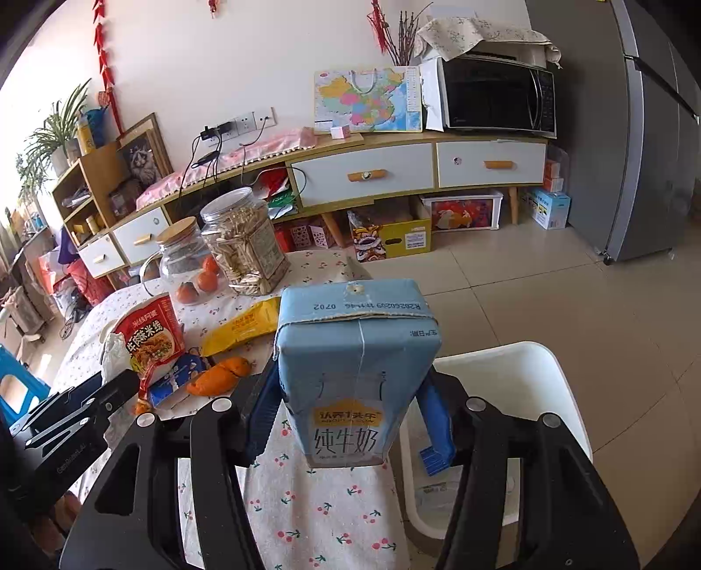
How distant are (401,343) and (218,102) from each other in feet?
4.105

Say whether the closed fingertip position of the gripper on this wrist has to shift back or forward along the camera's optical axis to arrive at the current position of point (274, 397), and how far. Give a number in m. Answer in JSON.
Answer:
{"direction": "back", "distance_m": 0.038}

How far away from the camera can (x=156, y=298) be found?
29.2cm

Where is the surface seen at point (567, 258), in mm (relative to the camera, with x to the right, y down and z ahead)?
(821, -107, 777)

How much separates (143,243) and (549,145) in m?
1.798

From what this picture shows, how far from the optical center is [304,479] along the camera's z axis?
194 mm

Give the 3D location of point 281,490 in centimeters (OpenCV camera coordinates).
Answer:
(-6.2, 18.2, 18.4)

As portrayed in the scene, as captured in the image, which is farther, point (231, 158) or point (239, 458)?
point (231, 158)

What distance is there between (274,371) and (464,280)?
80.6 centimetres

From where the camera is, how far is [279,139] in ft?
2.710

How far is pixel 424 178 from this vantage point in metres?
0.848

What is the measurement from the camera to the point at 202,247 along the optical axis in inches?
15.83

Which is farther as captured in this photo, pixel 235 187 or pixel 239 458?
pixel 235 187

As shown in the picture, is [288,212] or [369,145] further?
[288,212]

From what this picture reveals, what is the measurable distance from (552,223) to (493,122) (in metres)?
0.545

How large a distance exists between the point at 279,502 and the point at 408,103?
110.8 centimetres

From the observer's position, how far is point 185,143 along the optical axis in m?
0.942

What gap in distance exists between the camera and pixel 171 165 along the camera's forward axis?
3.272 feet

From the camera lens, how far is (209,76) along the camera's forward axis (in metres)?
0.765

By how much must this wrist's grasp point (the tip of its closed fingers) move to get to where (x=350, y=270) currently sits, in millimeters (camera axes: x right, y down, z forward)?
(-2, -61, 303)

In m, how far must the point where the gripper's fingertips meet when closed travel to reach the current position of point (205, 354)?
0.255

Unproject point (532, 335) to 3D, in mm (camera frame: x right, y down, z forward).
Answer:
(485, 131, 594)

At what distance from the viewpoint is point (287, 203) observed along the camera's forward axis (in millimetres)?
865

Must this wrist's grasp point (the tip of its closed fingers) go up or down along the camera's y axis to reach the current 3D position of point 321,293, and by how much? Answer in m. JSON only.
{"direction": "up", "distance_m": 0.034}

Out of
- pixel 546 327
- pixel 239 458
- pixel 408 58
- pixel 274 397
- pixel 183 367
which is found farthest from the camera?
pixel 408 58

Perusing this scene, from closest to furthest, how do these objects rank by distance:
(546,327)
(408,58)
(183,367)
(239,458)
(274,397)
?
(239,458), (274,397), (183,367), (546,327), (408,58)

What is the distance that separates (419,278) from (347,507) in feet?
2.419
